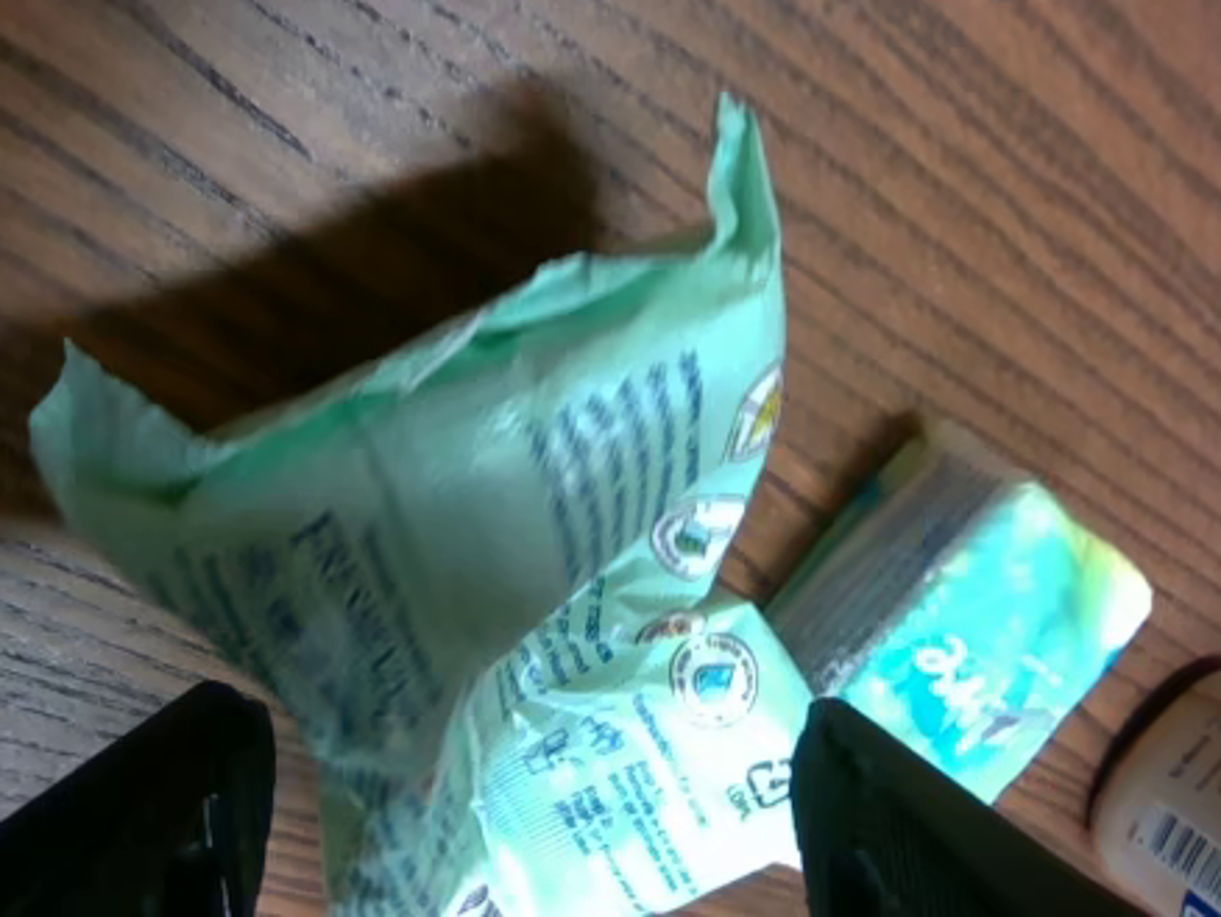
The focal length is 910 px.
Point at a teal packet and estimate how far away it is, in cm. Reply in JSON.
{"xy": [957, 611], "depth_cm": 13.7}
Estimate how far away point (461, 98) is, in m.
0.105
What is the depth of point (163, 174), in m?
0.095
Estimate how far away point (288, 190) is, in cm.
10.1
